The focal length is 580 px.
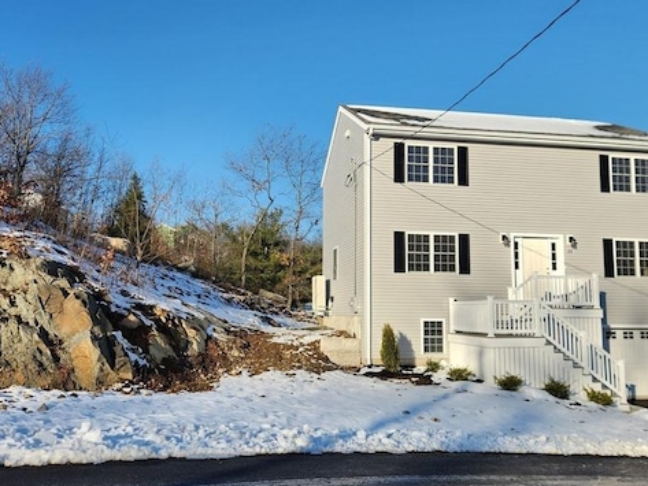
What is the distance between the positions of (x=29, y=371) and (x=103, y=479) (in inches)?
224

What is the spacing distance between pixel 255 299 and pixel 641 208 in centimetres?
1415

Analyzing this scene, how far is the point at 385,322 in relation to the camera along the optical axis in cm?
1535

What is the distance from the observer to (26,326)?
37.4 feet

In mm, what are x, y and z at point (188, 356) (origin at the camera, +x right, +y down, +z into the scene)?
(-3067, 2581, 13305)

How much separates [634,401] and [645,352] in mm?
1897

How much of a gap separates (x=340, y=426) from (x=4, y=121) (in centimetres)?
1812

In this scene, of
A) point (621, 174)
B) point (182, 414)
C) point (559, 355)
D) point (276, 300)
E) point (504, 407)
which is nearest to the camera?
point (182, 414)

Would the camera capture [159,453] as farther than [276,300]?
No

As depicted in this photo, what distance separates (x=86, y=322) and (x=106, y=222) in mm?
12287

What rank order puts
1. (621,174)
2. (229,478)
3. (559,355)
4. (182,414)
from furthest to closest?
(621,174)
(559,355)
(182,414)
(229,478)

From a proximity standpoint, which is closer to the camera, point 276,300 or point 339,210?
point 339,210

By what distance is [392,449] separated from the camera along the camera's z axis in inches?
317

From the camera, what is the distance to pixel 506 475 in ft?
22.6

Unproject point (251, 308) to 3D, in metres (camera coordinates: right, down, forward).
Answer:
(-2.60, 2.37, 21.04)

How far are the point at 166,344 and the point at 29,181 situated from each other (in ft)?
35.0

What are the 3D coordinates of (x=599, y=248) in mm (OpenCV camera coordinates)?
(8078, 163, 16794)

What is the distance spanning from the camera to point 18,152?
2032cm

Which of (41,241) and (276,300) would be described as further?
(276,300)

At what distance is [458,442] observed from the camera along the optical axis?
8.60 m

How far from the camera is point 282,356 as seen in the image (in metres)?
14.1

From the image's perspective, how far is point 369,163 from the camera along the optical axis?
1583 centimetres

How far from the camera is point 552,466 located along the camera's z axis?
751 cm
